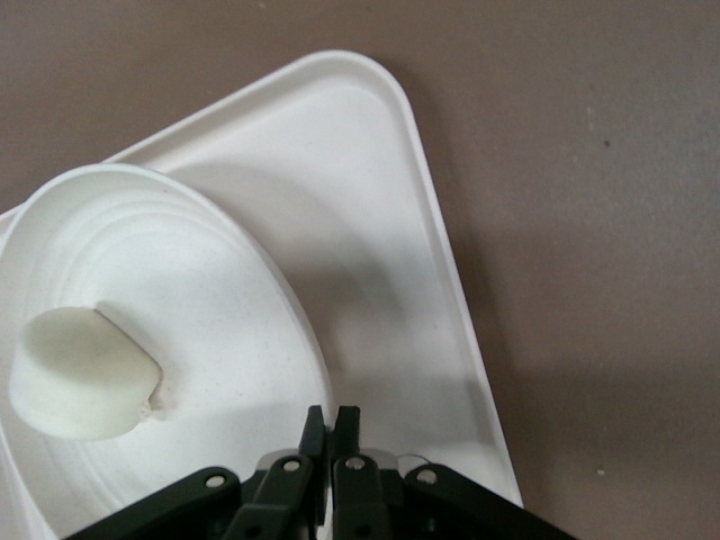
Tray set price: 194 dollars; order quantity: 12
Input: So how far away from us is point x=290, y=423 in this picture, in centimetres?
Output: Roughly 17 cm.
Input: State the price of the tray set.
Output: 194 dollars
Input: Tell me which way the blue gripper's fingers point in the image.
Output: The gripper is black; its fingers point up.
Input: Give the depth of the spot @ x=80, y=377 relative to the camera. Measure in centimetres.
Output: Roughly 16 cm.
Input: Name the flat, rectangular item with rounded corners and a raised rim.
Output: A white tray.
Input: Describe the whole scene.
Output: A white tray with rounded corners rests on a brown surface, with a round white dish at the left. A pale, smooth, rounded lump sits in the dish. The black fingers of a gripper reach in from the bottom edge.
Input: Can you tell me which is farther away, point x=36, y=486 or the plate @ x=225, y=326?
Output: Point x=36, y=486.
